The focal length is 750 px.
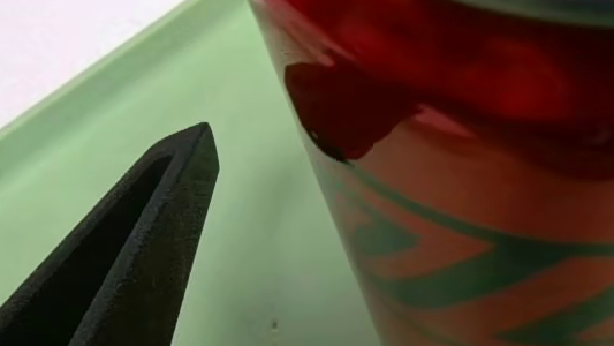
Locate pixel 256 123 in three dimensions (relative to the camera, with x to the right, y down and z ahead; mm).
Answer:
(-13, -14, 220)

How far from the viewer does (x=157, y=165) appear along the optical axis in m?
0.111

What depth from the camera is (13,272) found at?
0.208 meters

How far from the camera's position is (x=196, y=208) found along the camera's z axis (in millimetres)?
115

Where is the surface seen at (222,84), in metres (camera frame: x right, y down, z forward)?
(-0.024, -0.026, 0.229)

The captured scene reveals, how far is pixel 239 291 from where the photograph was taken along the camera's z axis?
0.637 feet

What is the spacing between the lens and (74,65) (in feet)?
0.801

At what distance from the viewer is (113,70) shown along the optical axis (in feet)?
0.757

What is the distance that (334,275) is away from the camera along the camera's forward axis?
192 millimetres

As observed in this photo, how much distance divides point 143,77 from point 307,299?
0.089m

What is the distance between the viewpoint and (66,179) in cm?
22.0

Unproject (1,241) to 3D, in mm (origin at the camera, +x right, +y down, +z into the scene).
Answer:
(-79, 18, 213)

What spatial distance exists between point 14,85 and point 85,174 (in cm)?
4.5

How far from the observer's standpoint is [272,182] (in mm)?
209
